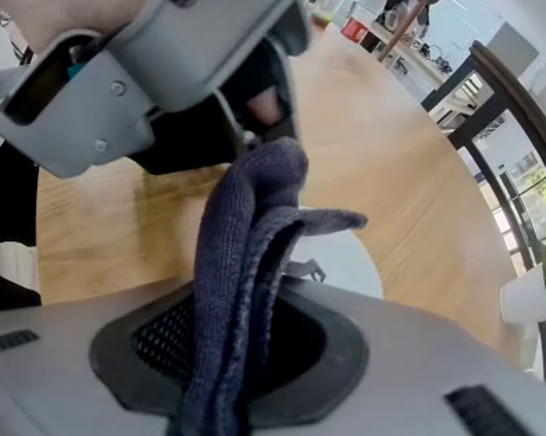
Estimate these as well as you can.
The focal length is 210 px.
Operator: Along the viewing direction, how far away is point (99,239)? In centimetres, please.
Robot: The depth is 11.2 centimetres.
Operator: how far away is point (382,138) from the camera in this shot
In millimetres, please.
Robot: 306 millimetres, roughly.
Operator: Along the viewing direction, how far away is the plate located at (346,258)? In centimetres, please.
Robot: About 18.0 centimetres from the camera.
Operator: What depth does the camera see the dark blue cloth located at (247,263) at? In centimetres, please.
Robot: 6.7 centimetres, roughly.
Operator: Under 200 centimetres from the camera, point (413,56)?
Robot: yes
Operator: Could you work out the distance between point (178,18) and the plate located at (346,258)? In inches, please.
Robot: 7.5 inches or so.
